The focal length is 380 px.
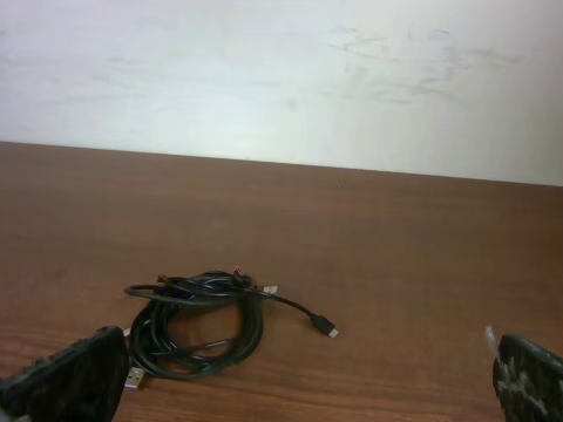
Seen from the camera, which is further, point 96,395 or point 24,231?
point 24,231

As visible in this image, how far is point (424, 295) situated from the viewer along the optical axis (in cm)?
35.5

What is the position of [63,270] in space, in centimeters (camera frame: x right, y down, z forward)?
(-21.1, 5.8, 38.9)

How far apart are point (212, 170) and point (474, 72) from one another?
0.409m

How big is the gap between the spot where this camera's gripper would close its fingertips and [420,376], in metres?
0.227

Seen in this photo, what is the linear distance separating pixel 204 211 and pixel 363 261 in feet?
0.690

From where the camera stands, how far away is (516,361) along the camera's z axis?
3.19 inches

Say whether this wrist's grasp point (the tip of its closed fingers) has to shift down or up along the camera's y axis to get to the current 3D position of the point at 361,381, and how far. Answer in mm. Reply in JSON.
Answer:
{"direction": "down", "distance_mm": 91}

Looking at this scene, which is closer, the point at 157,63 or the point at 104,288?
the point at 104,288

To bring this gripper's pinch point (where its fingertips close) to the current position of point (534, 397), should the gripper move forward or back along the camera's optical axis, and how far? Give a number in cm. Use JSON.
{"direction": "back", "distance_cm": 2.0}

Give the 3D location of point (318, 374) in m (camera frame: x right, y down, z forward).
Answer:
(0.028, 0.122, 0.282)

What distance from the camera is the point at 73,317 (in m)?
0.335

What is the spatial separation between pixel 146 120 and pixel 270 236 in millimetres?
326

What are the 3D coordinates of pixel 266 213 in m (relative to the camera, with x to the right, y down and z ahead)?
(-0.017, 0.004, 0.485)

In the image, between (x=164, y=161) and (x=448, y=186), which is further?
(x=164, y=161)

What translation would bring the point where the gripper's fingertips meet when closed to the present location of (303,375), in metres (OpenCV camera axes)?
(0.008, 0.088, 0.187)

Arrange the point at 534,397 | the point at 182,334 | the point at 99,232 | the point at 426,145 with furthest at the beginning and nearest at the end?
1. the point at 426,145
2. the point at 99,232
3. the point at 182,334
4. the point at 534,397

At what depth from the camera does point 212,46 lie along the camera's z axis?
557mm

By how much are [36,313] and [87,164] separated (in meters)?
0.330

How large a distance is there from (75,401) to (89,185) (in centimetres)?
52.3

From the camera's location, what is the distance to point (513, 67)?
1.641ft

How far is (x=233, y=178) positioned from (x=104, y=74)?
0.257 metres

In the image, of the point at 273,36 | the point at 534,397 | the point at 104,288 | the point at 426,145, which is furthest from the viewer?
the point at 426,145

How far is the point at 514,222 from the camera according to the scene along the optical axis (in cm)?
47.3

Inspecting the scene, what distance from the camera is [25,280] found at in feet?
1.231

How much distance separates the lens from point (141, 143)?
25.64 inches

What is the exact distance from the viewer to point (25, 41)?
1.960ft
